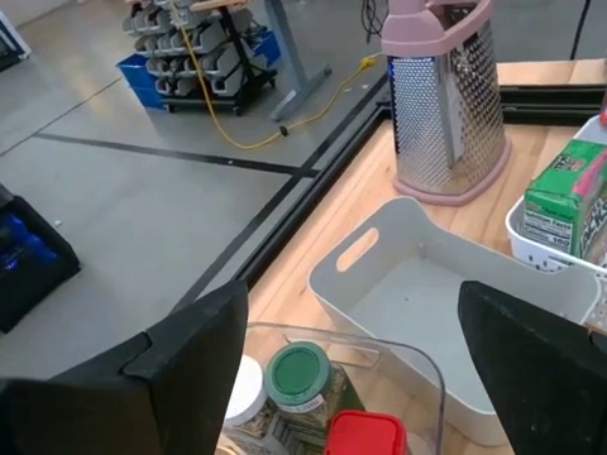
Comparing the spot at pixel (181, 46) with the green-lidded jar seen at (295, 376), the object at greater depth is the spot at pixel (181, 46).
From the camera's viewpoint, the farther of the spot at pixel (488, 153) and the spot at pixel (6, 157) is the spot at pixel (6, 157).
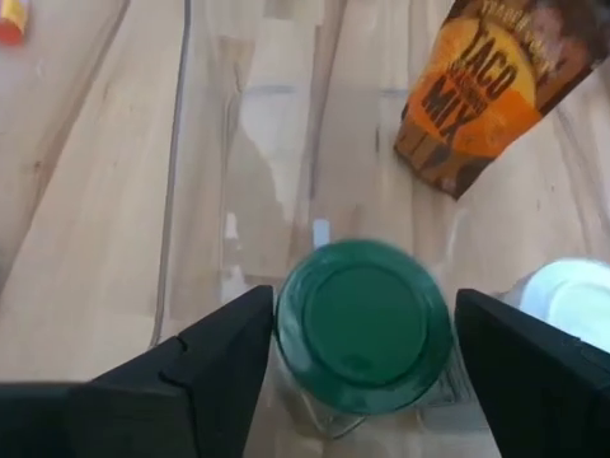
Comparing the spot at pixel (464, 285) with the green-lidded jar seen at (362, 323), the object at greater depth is the spot at pixel (464, 285).
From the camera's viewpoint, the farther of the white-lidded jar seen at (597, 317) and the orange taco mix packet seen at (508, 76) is the orange taco mix packet.
